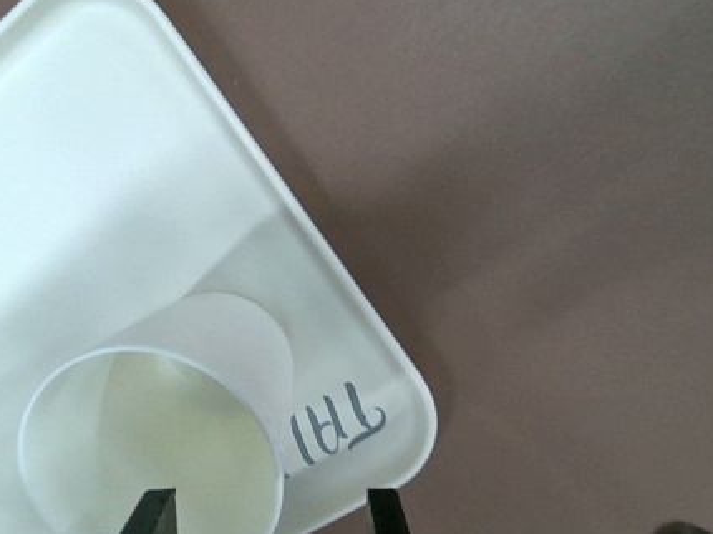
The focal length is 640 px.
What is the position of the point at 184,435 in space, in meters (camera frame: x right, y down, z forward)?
(-0.068, 0.067, 0.249)

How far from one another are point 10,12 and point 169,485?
0.586ft

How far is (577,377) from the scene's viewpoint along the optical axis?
0.249 metres

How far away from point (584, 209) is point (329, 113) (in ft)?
0.315

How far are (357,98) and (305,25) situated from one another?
0.030 meters

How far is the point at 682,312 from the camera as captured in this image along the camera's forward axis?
239 millimetres

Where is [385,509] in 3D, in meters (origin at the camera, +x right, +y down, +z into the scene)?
(0.006, 0.055, 0.143)

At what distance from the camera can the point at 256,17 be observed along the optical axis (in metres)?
0.221

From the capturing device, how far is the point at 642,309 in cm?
24.0

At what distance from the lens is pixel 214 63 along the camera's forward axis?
22.5 cm

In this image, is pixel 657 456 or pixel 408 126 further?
pixel 657 456

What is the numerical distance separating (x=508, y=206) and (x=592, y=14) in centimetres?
6.7

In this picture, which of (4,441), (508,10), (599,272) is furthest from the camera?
(4,441)

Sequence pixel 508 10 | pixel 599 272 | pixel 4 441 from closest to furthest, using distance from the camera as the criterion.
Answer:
1. pixel 508 10
2. pixel 599 272
3. pixel 4 441

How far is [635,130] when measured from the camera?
0.224 m

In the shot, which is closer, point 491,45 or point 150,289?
point 491,45

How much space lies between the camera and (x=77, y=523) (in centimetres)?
18.7

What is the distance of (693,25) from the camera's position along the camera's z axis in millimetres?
215

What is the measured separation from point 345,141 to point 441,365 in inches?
3.65

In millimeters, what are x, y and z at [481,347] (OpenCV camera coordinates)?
(47, 31, 248)

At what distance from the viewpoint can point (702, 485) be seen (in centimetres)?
25.7

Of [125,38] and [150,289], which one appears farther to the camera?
[150,289]

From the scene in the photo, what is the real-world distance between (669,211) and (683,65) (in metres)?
0.048
